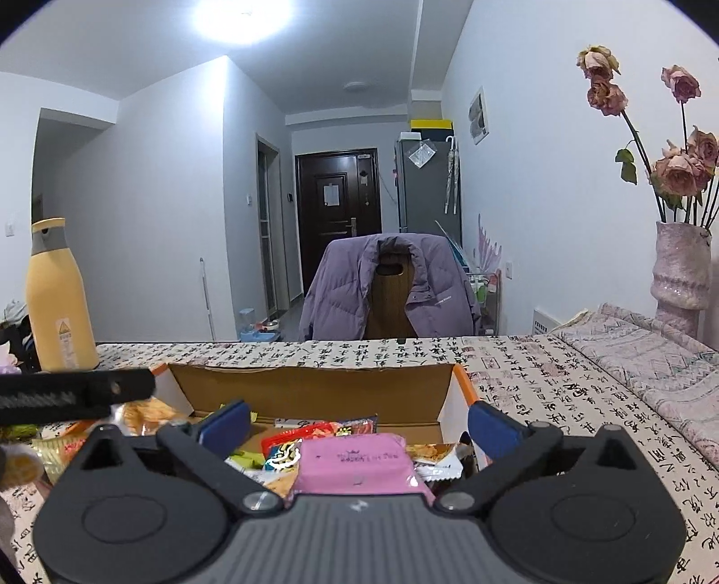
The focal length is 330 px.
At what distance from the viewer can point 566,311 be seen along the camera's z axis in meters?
1.089

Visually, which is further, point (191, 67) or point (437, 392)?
point (191, 67)

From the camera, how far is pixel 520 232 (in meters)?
1.493

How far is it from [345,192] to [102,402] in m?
4.742

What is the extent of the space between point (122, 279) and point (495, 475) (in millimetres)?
3504

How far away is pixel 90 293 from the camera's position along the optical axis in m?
2.677

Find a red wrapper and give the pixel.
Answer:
[298,435]

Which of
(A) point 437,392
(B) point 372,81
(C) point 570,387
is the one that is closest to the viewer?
(A) point 437,392

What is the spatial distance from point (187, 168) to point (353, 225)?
8.587 feet

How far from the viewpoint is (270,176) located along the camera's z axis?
3.696 m

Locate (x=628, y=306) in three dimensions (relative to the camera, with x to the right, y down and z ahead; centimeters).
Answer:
(73.6, -5.1, 70.3)

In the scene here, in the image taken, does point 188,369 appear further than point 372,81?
No

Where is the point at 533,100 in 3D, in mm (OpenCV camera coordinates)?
(743, -966, 1059)

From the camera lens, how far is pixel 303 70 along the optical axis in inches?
105.22

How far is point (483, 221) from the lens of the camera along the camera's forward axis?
6.977 ft

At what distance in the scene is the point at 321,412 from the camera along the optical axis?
33.8 cm

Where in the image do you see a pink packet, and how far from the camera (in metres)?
[355, 463], 0.167 metres

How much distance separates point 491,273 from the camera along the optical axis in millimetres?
1875

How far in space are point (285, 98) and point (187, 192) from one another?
1999mm
